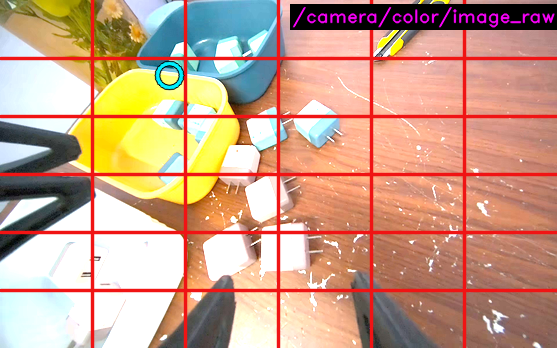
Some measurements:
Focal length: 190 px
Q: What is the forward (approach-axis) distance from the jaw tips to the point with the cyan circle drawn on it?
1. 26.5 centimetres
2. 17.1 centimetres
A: 1. 26.5 centimetres
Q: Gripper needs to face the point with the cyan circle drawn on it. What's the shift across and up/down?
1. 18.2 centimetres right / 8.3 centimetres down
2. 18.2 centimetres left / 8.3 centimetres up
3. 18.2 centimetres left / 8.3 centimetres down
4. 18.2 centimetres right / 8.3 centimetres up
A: 2. 18.2 centimetres left / 8.3 centimetres up
